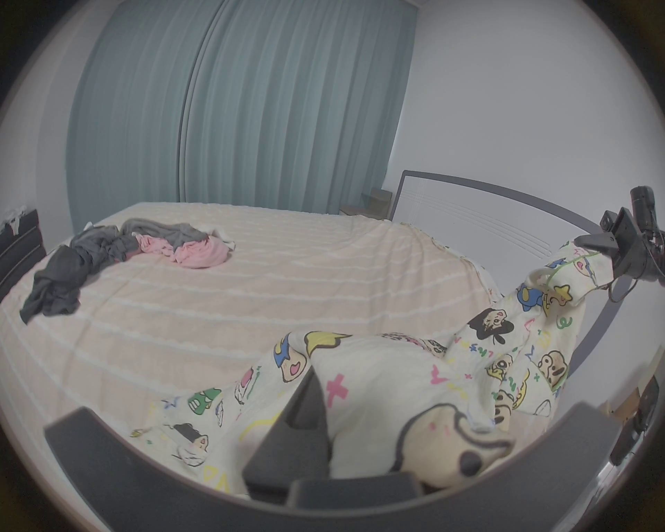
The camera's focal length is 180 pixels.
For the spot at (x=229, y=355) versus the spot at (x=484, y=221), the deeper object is the spot at (x=484, y=221).
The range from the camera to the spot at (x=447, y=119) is 820 millimeters.
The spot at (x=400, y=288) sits 501 millimeters from the camera.
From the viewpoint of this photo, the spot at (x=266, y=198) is 1350 millimeters away.
